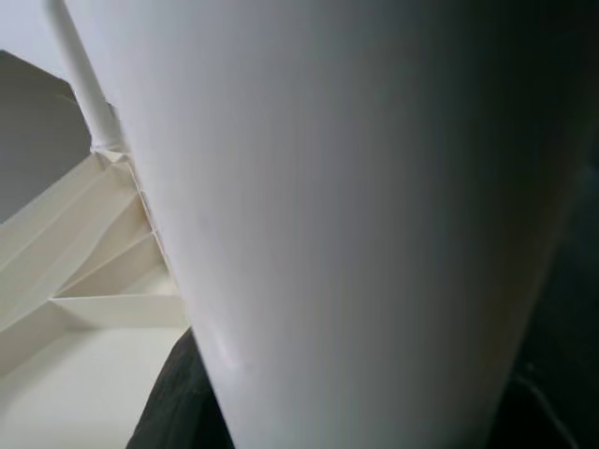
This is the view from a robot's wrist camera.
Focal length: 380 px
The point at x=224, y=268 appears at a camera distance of 5.4 centimetres.
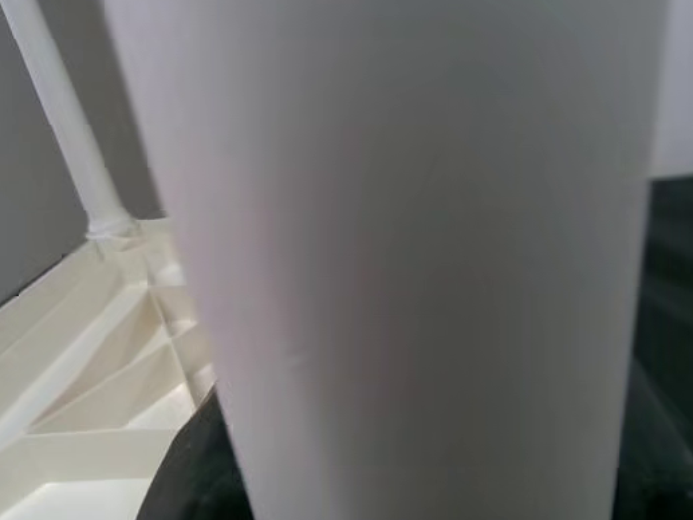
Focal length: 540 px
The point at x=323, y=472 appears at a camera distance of 5.8 centimetres.
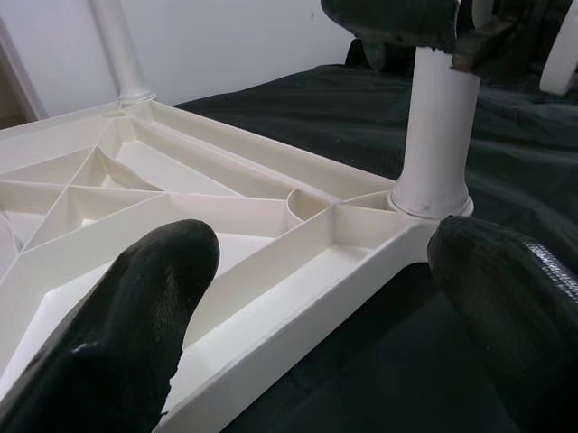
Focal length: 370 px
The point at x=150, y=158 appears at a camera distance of 41.3 centimetres.
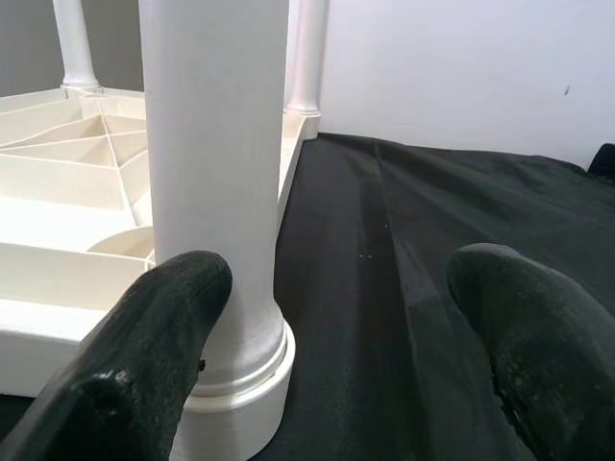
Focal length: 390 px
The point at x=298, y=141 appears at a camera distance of 46.3 centimetres.
